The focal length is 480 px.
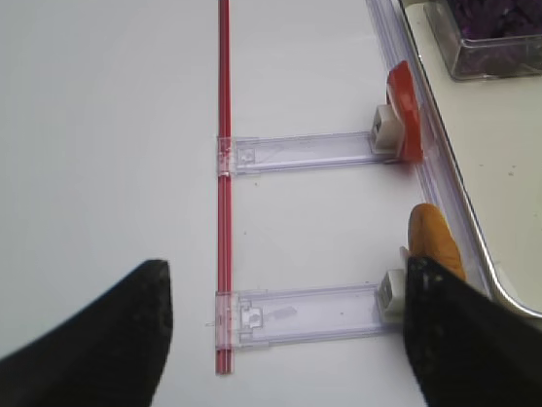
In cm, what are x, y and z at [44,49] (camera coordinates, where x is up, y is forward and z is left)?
(15.8, 49.1, 23.1)

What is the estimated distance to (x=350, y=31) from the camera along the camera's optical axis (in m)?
0.485

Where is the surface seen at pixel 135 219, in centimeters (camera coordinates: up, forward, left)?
(-1.2, 38.3, 10.7)

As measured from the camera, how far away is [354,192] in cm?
38.6

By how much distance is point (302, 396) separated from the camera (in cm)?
31.0

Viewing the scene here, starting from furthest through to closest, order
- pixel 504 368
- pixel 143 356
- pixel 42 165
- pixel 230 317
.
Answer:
pixel 42 165 → pixel 230 317 → pixel 143 356 → pixel 504 368

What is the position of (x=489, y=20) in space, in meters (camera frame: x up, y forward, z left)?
(0.172, 0.439, -0.206)

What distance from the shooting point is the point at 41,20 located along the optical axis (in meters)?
0.514

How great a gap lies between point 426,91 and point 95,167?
29.9cm

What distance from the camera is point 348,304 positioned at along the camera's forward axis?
339 mm

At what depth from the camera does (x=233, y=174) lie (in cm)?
40.0

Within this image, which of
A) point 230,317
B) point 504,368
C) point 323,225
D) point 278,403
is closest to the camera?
point 504,368

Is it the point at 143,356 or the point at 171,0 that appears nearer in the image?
the point at 143,356

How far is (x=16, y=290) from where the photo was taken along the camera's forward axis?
14.07 inches

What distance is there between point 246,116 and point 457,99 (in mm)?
195

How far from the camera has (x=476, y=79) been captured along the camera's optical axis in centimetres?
44.2

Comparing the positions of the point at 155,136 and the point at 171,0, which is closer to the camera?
the point at 155,136

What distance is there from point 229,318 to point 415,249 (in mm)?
137

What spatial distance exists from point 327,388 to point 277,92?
0.261 m

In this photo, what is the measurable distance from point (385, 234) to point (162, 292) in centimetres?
27.7

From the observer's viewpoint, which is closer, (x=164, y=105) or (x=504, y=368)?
(x=504, y=368)

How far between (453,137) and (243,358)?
25.3 cm

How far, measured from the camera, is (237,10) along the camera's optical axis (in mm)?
510
